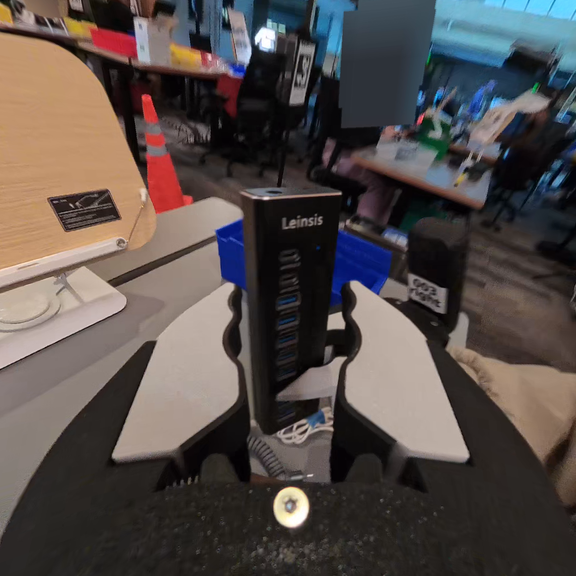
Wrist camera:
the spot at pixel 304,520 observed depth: 5 cm
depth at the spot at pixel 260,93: 278 cm
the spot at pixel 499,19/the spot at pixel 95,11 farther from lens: the spot at pixel 499,19
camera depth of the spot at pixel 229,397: 7 cm
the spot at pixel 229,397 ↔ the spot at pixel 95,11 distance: 592 cm
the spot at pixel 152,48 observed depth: 222 cm
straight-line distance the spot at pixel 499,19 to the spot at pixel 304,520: 739 cm
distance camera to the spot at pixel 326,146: 214 cm
